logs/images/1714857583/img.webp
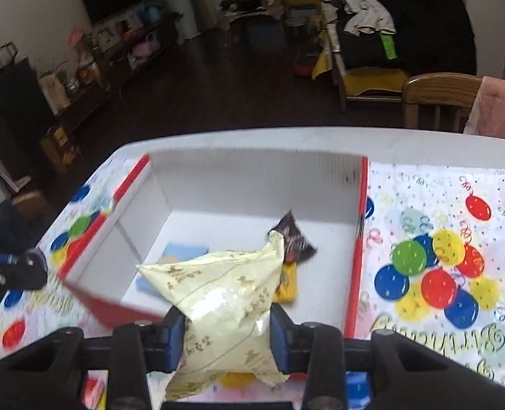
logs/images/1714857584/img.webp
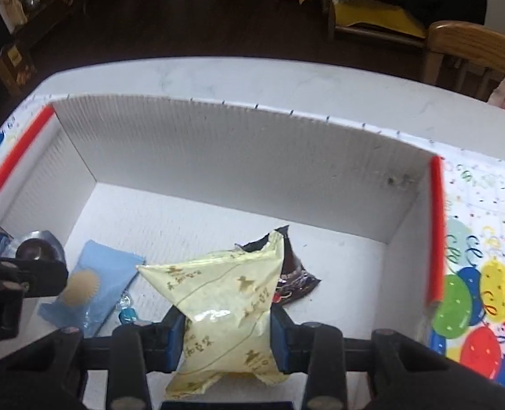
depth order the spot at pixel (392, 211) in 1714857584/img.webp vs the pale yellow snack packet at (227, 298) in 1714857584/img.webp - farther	spot at pixel (392, 211) in 1714857584/img.webp
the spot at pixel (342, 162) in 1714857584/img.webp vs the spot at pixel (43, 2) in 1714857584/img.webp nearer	spot at pixel (342, 162) in 1714857584/img.webp
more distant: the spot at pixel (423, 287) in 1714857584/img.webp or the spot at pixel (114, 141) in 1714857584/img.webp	spot at pixel (114, 141) in 1714857584/img.webp
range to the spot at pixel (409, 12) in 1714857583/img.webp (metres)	1.45
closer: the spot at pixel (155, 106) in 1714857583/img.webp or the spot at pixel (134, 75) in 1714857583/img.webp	spot at pixel (155, 106) in 1714857583/img.webp
